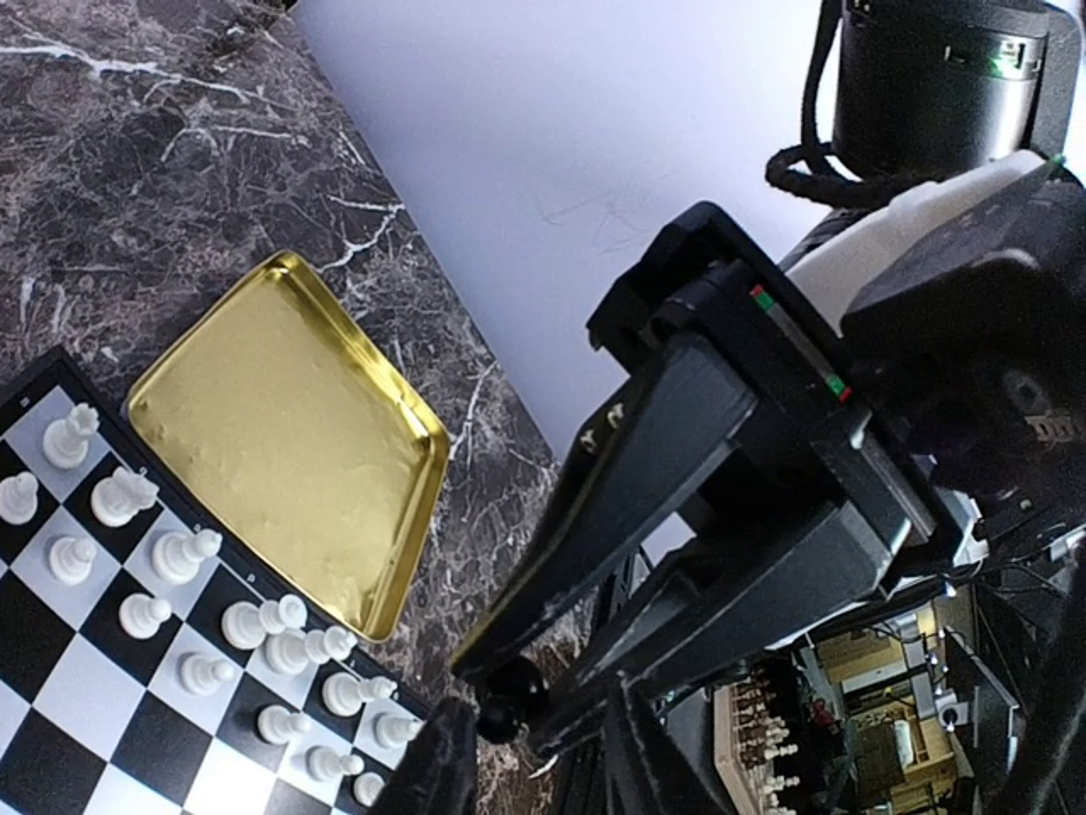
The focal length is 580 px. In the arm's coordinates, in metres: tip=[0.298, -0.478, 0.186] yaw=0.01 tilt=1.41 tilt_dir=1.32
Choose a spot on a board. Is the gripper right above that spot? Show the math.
Board: pixel (104, 734)
Going straight down, the gripper lands at: (164, 752)
Gap right in the image: about -0.023 m
Gap up in the image: about -0.004 m
Image right, in the arm's axes = (cos(yaw), sin(yaw)) = (cos(0.01), sin(0.01)) = (1.000, 0.010)
Image up, in the arm's axes = (-sin(yaw), cos(yaw)) = (-0.010, 1.000)
Move = gap right * image right + gap up * image up = -0.023 * (1.000, 0.010) + (-0.004) * (-0.010, 1.000) = (-0.023, -0.004) m
Goal = tip + move = (0.298, -0.478) + (-0.023, -0.004) = (0.275, -0.482) m
Length of the move = sqrt((-0.023)^2 + (-0.004)^2) = 0.023 m
Lined up (within 0.02 m)? 0.023 >= 0.02, so no
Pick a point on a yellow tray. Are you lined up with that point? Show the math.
Yellow tray: pixel (274, 408)
Going straight down, the gripper lands at: (164, 752)
Gap right in the image: about -0.002 m
Gap up in the image: about 0.181 m
Image right, in the arm's axes = (cos(yaw), sin(yaw)) = (cos(0.01), sin(0.01)) = (1.000, 0.010)
Image up, in the arm's axes = (-sin(yaw), cos(yaw)) = (-0.010, 1.000)
Move = gap right * image right + gap up * image up = -0.002 * (1.000, 0.010) + 0.181 * (-0.010, 1.000) = (-0.004, 0.181) m
Goal = tip + move = (0.298, -0.478) + (-0.004, 0.181) = (0.294, -0.297) m
Length of the move = sqrt((-0.004)^2 + 0.181^2) = 0.181 m
Lined up (within 0.02 m)? 0.181 >= 0.02, so no
